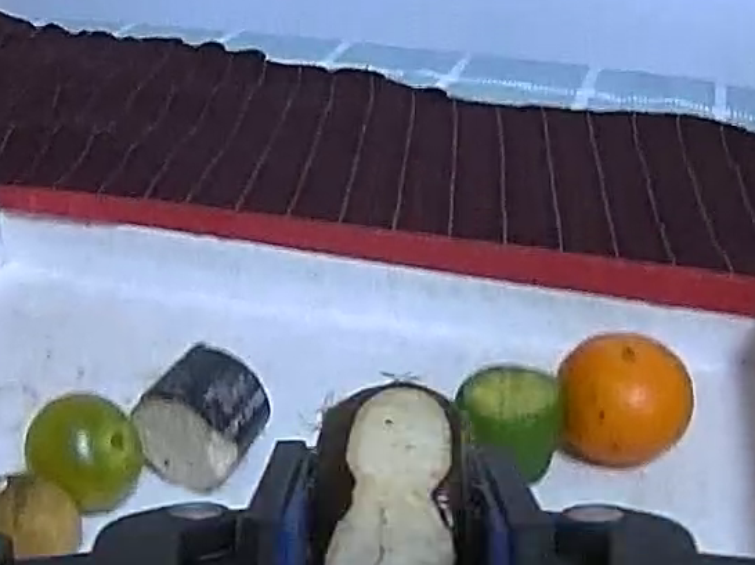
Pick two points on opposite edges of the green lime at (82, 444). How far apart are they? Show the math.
Physical size ≈ 3.4 cm
Edges: (39, 411), (135, 484)
Apparent size = √((135 - 39)² + (484 - 411)²) = 121 px
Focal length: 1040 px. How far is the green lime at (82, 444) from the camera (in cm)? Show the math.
Depth = focal length × physical size / apparent size = 1040 × 3.4 / 121 = 29.2 cm
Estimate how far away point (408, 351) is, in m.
0.363
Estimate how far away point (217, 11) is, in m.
1.081
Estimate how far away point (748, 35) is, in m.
0.877
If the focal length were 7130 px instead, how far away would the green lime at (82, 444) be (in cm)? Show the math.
Depth = focal length × physical size / apparent size = 7130 × 3.4 / 121 = 200.3 cm
